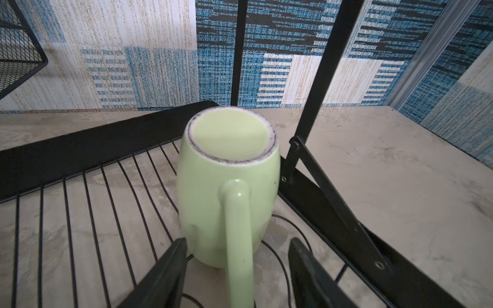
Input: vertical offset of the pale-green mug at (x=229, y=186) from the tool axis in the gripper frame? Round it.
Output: The gripper should go 3 centimeters up.
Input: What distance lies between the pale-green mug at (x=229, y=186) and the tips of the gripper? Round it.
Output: I estimate 3 centimeters.
